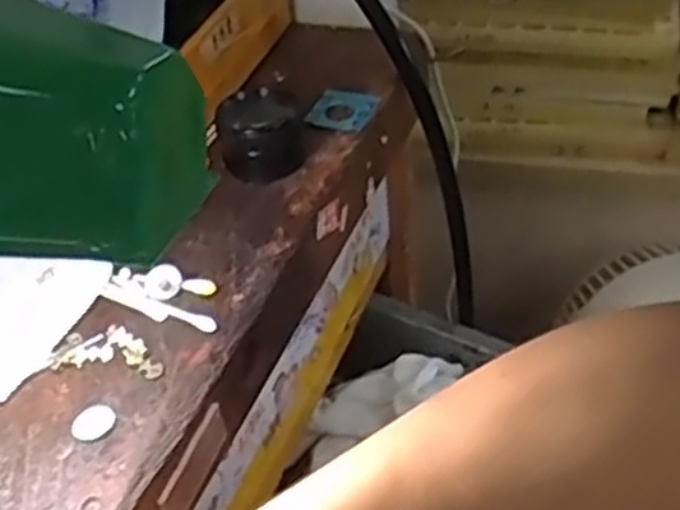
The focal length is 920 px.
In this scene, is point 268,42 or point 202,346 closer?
point 202,346

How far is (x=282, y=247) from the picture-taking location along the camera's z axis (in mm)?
397

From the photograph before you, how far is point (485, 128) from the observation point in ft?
2.813

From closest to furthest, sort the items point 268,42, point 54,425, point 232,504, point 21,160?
point 21,160, point 54,425, point 232,504, point 268,42

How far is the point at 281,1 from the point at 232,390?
0.264 m

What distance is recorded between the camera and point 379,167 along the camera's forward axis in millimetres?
489

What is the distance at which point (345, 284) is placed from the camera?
1.717 ft

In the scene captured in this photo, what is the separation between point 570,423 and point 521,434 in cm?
1.5

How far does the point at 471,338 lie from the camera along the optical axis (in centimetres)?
59.8

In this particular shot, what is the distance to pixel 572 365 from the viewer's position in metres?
0.275

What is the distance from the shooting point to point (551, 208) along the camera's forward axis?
945mm

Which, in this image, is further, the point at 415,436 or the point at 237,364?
the point at 237,364

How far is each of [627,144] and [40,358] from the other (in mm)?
638

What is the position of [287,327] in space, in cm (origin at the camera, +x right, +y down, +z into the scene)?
(-2.3, 3.2, 40.7)

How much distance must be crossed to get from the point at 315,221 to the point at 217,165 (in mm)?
62

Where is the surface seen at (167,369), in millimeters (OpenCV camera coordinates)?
(-65, 43, 347)

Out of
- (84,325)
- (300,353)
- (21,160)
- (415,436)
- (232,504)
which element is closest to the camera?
(21,160)

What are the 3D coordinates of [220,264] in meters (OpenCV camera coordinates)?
(-0.051, 0.004, 0.391)

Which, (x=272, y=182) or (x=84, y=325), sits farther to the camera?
(x=272, y=182)

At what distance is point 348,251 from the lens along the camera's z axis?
531 mm

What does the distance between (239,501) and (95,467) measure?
12.6 centimetres

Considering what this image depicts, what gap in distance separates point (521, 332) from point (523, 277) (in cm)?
8.0

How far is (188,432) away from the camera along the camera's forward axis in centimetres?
33.3
